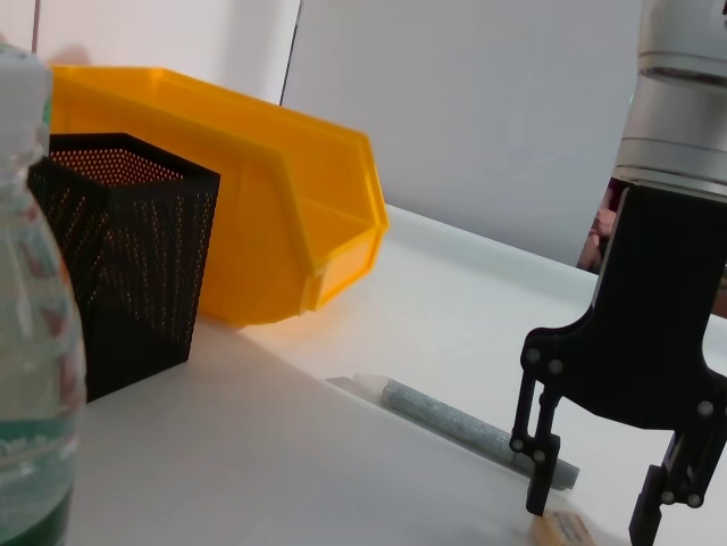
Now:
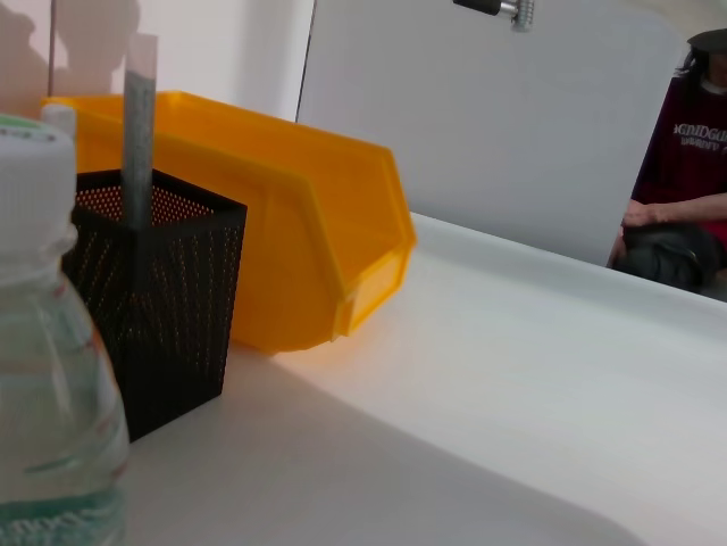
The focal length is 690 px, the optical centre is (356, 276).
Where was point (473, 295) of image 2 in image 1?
[442, 284]
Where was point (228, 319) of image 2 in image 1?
[197, 285]
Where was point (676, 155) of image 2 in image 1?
hidden
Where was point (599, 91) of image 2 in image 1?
[576, 94]
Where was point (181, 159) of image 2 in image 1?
[158, 128]
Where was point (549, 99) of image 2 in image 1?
[527, 99]
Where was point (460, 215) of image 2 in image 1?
[436, 210]
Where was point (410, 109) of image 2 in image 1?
[392, 102]
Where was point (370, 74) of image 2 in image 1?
[354, 65]
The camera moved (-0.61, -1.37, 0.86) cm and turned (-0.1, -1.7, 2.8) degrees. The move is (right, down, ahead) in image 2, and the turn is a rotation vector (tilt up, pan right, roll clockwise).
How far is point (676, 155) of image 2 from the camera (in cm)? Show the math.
Match in image 1: hidden, so can't triangulate
Depth: about 194.7 cm
